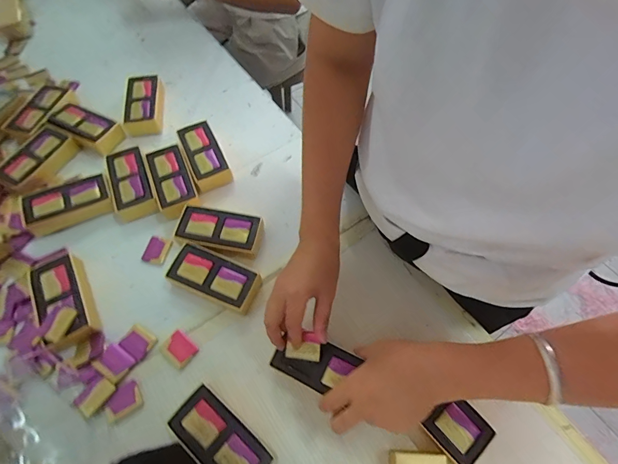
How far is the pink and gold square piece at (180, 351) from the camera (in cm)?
43.5
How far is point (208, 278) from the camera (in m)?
0.447
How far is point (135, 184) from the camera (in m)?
0.512
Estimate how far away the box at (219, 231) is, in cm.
49.4
